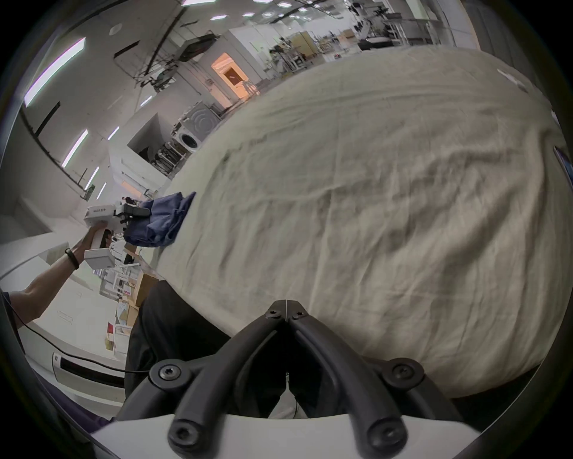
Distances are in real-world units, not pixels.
Measured point to point, point (253, 320) and point (335, 191) are 148 millimetres apart.
The camera sees point (379, 311) at a depth of 94 millimetres.
Seen from the camera, point (162, 163) lies at a depth of 5279 millimetres.
As the crow flies, point (270, 158) to point (379, 311) is 260 millimetres.
The segment joining point (294, 179) and point (216, 244) has a length of 144 millimetres.
The range from the camera to point (335, 191) is 162 millimetres.
Point (270, 158) lies at roughly 266 millimetres from the camera.
